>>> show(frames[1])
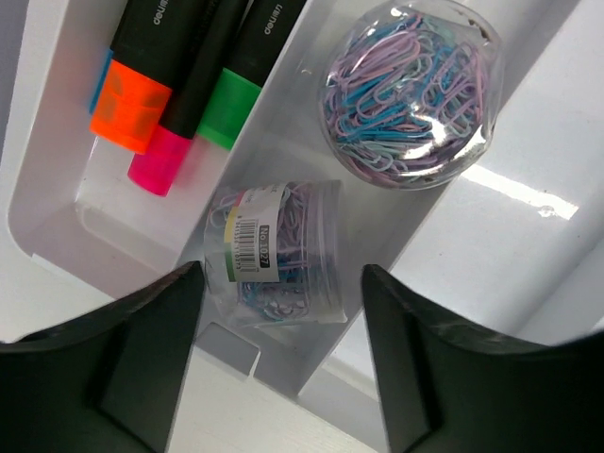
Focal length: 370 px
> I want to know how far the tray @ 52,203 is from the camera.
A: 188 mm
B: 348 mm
A
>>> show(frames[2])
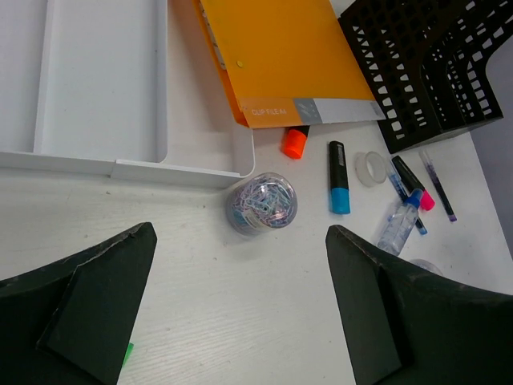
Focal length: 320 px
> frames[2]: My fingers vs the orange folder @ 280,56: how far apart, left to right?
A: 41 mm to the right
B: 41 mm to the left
A
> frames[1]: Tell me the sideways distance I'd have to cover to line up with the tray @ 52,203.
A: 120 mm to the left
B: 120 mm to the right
A
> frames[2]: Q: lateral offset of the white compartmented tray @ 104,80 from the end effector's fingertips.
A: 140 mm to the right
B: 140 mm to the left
B
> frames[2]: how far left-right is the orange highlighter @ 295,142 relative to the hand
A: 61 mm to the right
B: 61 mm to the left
A
